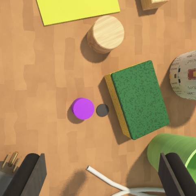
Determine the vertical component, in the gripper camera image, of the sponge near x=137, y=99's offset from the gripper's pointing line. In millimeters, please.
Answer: 6 millimetres up in the tool frame.
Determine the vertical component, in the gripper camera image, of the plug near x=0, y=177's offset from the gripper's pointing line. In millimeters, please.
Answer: 57 millimetres down in the tool frame.
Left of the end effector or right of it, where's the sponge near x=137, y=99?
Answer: Hmm, right.
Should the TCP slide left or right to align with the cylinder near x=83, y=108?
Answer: It's left for the cylinder near x=83, y=108.
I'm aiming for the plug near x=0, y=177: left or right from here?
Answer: The answer is left.
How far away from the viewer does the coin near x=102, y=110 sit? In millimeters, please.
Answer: About 270 millimetres.
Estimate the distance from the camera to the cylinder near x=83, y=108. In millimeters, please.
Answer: That's 242 millimetres.
